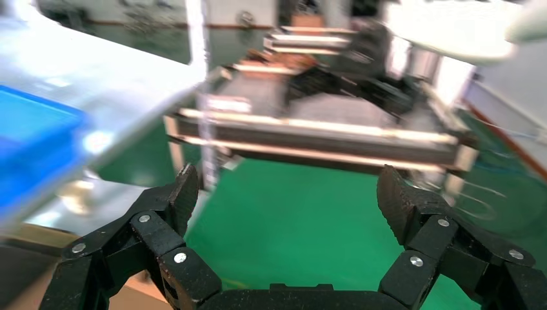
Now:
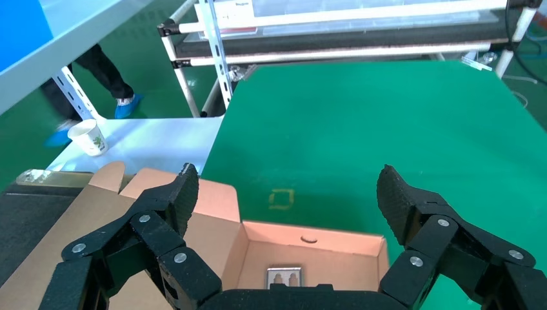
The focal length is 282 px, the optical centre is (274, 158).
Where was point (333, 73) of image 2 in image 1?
[304, 177]
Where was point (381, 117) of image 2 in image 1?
[336, 225]
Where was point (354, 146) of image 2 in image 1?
[308, 251]
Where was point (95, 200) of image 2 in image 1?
hidden
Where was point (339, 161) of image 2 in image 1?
[293, 263]
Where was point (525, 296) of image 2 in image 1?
on the gripper
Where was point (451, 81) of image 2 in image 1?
hidden
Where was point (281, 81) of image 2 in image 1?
[259, 177]
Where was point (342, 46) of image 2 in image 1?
[319, 149]
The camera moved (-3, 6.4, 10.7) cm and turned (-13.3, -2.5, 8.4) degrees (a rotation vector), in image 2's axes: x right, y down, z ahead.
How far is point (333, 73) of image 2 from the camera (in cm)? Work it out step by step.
Same point in image 1: (304, 177)
Lens distortion: small
Without the rotation = (304, 177) rotated by (13.3, 2.5, -8.4) degrees = (315, 106)
Disparity in y = 106 − 73 = 33 px
Pixels from centre = 106 − 158 = -52 px
Depth = (focal length × move down − pixels from centre × move ahead) / disparity = (282 × 6.4 − (-52) × 10.7) / 33 = (1804.8 − (-556.4)) / 33 = 2361.2 / 33 = 71.6 cm
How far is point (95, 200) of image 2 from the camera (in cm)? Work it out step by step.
Same point in image 1: hidden, so can't triangulate
Depth by eye ≈ 40.8 cm
